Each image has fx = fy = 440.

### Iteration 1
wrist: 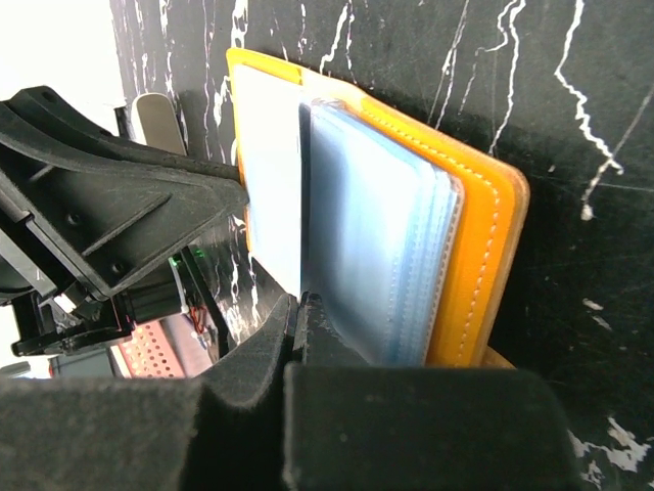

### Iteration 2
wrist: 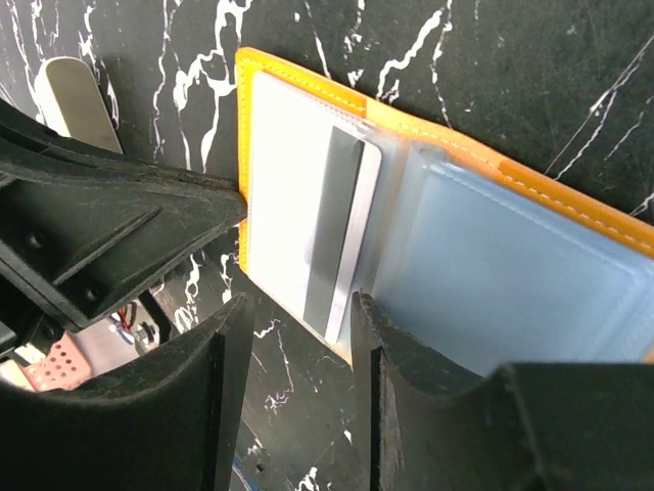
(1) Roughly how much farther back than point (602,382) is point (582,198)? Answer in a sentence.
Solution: In this image, point (582,198) is behind point (602,382) by roughly 6.4 centimeters.
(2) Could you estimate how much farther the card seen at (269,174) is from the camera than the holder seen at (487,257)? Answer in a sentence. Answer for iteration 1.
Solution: The depth of the card seen at (269,174) exceeds that of the holder seen at (487,257) by 9.2 centimeters.
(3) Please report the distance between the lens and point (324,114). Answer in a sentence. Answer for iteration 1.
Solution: By my estimate, point (324,114) is 12.4 centimeters from the camera.
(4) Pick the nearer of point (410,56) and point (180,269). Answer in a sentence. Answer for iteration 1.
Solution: Checking point (410,56) against point (180,269), the one with less depth is point (410,56).
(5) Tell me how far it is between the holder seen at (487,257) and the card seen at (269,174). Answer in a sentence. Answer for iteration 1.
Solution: A straight line from the holder seen at (487,257) to the card seen at (269,174) would be 11.0 centimeters long.
